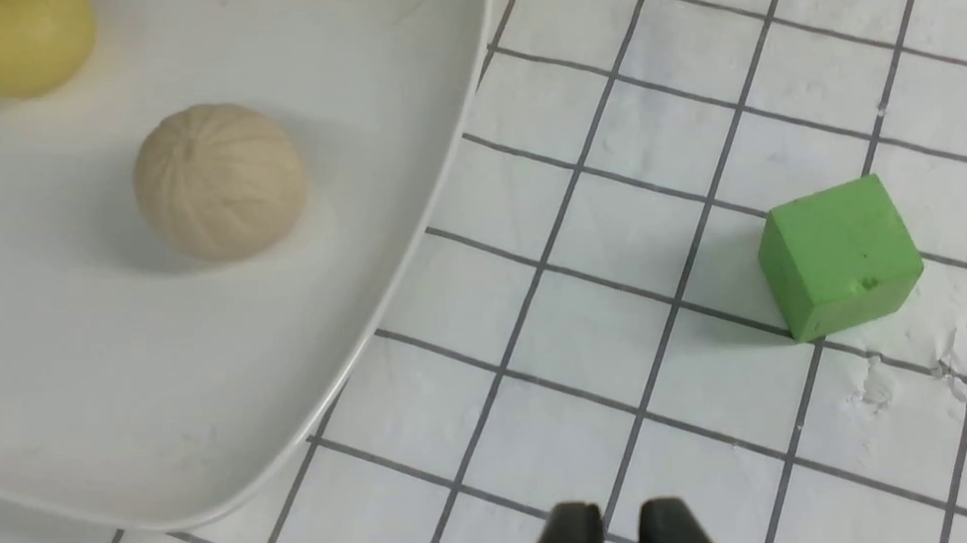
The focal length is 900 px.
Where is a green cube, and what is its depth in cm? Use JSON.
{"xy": [839, 257], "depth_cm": 26.3}
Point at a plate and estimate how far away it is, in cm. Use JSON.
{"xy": [138, 368], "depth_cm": 29.1}
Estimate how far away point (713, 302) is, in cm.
30.0
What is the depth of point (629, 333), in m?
0.298
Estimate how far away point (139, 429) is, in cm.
28.3
